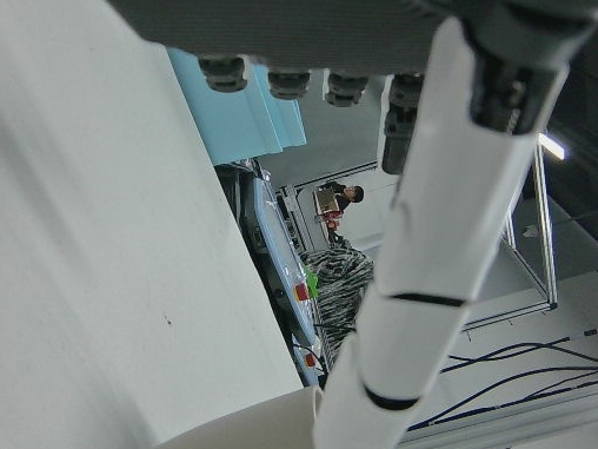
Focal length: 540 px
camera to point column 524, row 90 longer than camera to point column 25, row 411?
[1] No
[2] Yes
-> 1
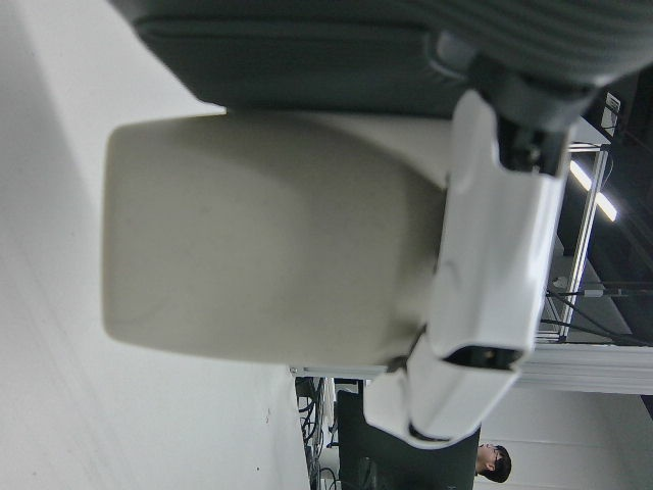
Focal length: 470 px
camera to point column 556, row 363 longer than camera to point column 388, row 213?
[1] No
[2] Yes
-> 2
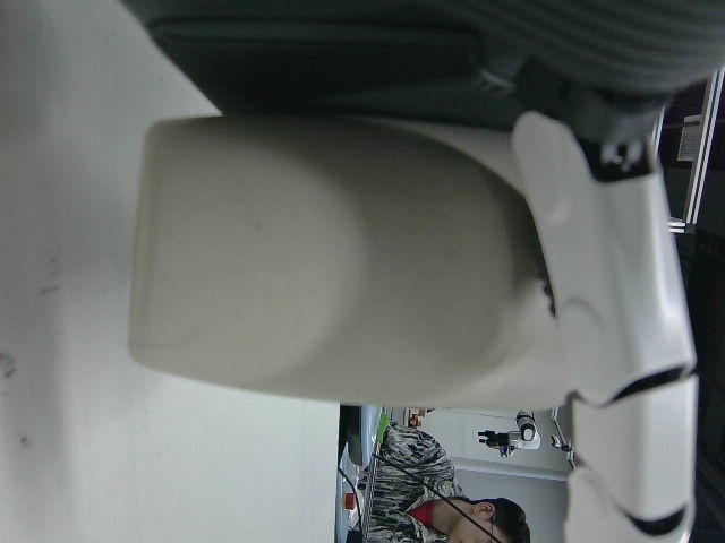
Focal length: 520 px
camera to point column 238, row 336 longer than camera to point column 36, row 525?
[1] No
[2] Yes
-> 1
